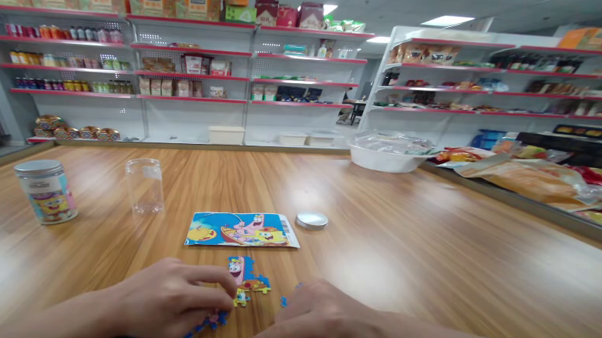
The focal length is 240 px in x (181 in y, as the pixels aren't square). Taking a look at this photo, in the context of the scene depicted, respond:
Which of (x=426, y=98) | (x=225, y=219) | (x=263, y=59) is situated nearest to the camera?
(x=225, y=219)

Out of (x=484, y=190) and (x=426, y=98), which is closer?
(x=484, y=190)

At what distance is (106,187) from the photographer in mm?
430

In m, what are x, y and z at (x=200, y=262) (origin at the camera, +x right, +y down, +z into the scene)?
(-0.130, 0.161, 0.289)

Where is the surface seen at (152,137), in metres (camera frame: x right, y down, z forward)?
(-1.825, -0.527, 2.649)

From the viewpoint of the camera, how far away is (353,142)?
841mm

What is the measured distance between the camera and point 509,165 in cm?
81.9

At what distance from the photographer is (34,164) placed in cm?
26.5

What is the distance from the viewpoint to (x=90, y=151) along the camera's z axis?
2.096 ft

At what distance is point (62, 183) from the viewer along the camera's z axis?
0.283m

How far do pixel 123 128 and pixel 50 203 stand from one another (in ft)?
10.393

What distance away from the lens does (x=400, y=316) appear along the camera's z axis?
9.49 inches

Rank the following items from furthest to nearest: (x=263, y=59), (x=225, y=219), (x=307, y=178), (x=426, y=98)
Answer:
(x=426, y=98) → (x=263, y=59) → (x=307, y=178) → (x=225, y=219)

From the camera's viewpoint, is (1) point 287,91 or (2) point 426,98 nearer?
(1) point 287,91

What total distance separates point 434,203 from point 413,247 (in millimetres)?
221

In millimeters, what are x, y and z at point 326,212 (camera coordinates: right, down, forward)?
(42, 110, 480)

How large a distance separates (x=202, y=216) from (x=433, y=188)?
1.906 ft

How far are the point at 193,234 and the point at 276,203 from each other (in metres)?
0.191

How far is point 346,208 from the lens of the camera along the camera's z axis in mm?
514

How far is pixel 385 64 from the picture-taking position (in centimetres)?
304.0

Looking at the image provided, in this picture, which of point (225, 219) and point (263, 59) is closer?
point (225, 219)

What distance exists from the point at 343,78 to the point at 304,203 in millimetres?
3184

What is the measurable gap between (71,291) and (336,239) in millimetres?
355
